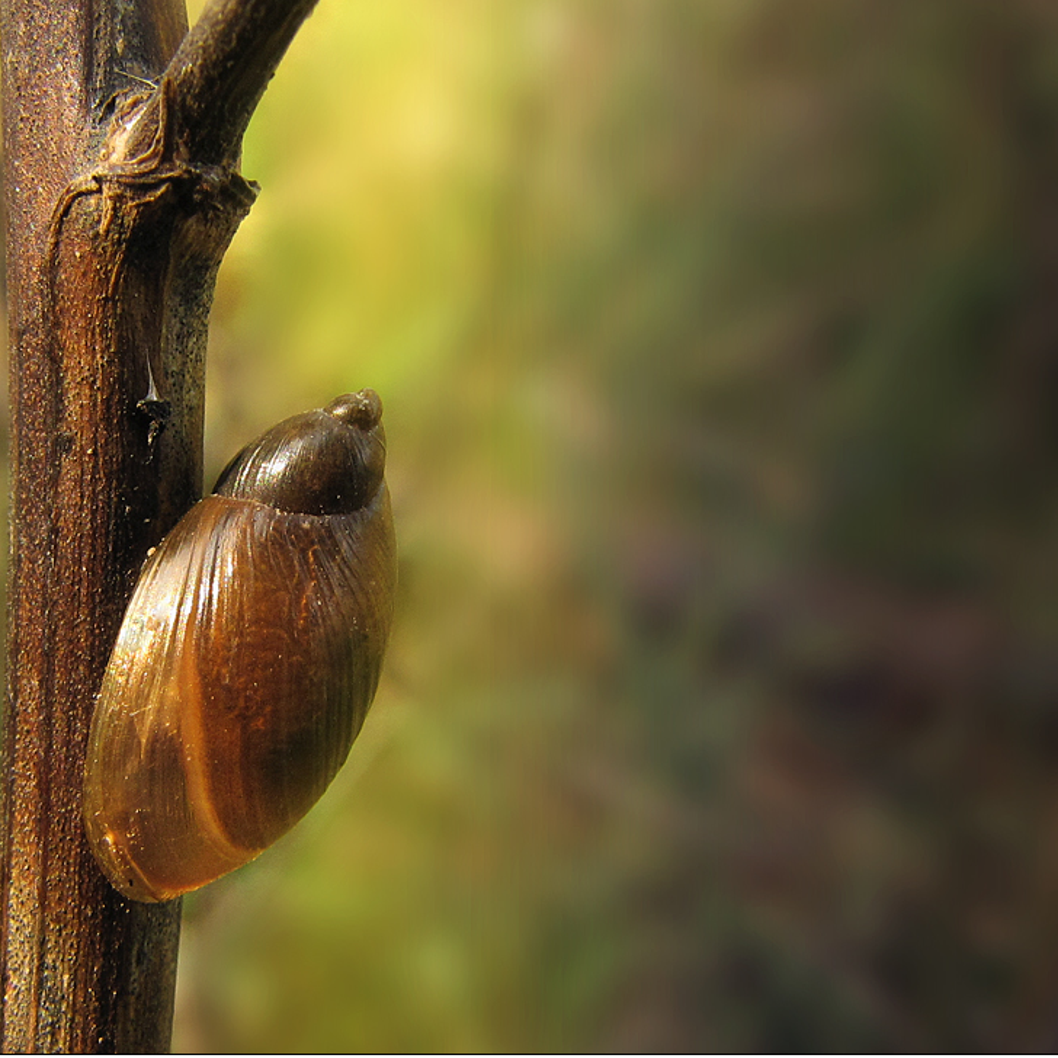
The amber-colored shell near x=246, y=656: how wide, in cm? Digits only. 0.6
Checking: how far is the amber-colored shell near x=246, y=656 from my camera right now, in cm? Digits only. 2.8
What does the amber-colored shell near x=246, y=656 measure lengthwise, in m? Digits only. 0.014
